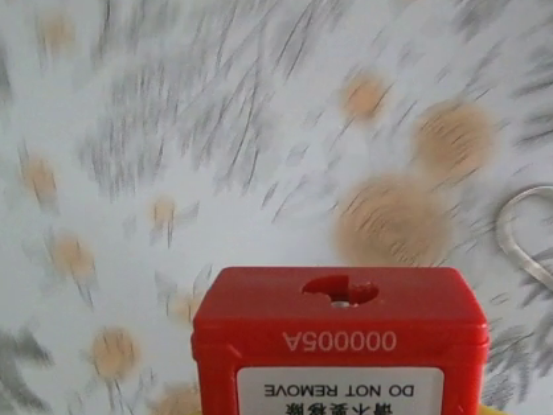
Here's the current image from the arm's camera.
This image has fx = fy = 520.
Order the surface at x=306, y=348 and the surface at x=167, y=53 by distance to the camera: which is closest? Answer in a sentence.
Between the surface at x=306, y=348 and the surface at x=167, y=53, the one more in the foreground is the surface at x=306, y=348.
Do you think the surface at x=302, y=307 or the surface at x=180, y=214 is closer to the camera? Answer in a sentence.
Of the surface at x=302, y=307 and the surface at x=180, y=214, the shallower in depth is the surface at x=302, y=307.
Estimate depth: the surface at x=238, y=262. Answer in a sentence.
In camera coordinates, the surface at x=238, y=262 has a depth of 7.9 inches.
